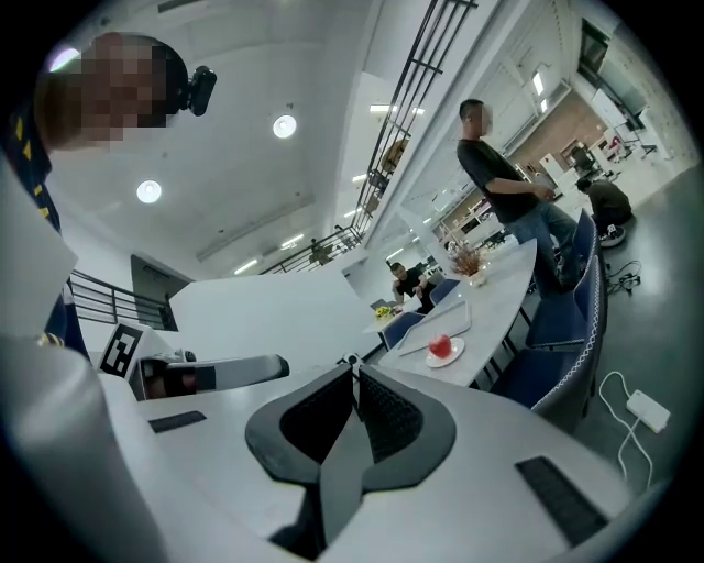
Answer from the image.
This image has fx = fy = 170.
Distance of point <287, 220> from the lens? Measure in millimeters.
approximately 6430 millimeters
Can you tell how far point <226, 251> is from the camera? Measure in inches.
approximately 223.3 inches
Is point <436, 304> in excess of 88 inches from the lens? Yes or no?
no
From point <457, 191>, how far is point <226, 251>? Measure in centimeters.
approximately 764.6 centimeters
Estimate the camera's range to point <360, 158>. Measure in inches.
approximately 185.5 inches
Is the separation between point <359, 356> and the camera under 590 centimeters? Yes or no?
yes
